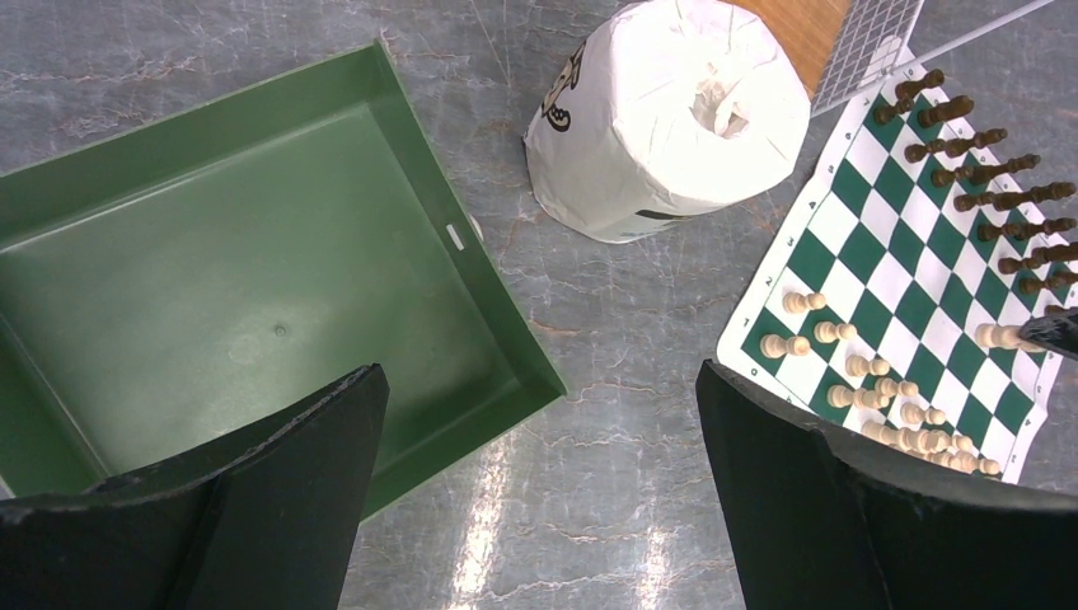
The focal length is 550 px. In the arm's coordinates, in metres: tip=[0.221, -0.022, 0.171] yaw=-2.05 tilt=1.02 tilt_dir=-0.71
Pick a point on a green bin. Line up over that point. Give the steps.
Green bin: pixel (254, 281)
Where the gripper would land: (437, 367)
Gap right in the image ~ -0.091 m
Gap up in the image ~ 0.043 m
Image right, in the arm's axes = (cos(yaw), sin(yaw)) = (cos(-2.05), sin(-2.05)) = (-0.461, -0.887)
Image up, in the arm's axes = (-sin(yaw), cos(yaw)) = (0.887, -0.461)
Move = gap right * image right + gap up * image up = -0.091 * (-0.461, -0.887) + 0.043 * (0.887, -0.461) = (0.080, 0.061) m
Goal = tip + move = (0.221, -0.022) + (0.080, 0.061) = (0.301, 0.039) m
Distance to move = sqrt(0.080**2 + 0.061**2) = 0.101 m
Lined up before the move (within 0.02 m)? 0.101 >= 0.02, so no
